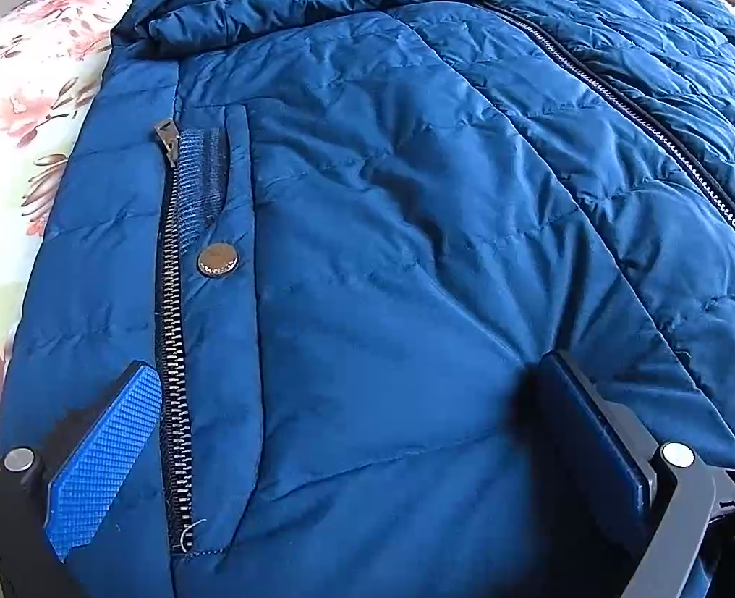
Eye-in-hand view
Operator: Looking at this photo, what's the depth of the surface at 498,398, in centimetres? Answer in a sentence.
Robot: It's 10.0 centimetres away.
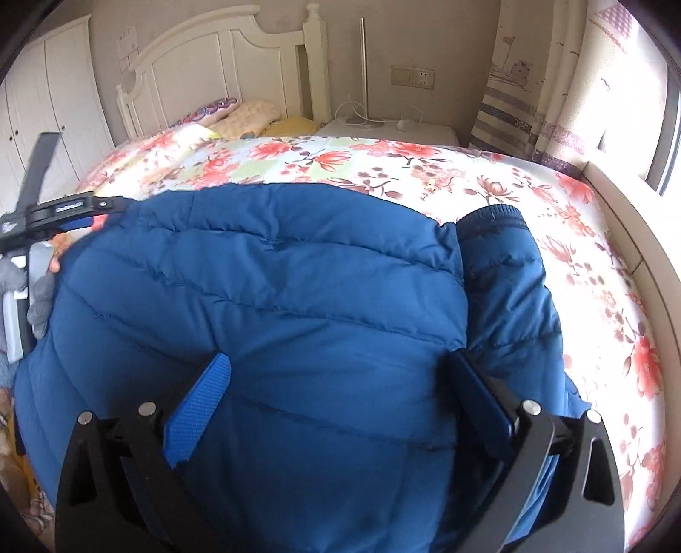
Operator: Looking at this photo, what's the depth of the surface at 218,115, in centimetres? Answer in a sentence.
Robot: It's 83.1 centimetres away.
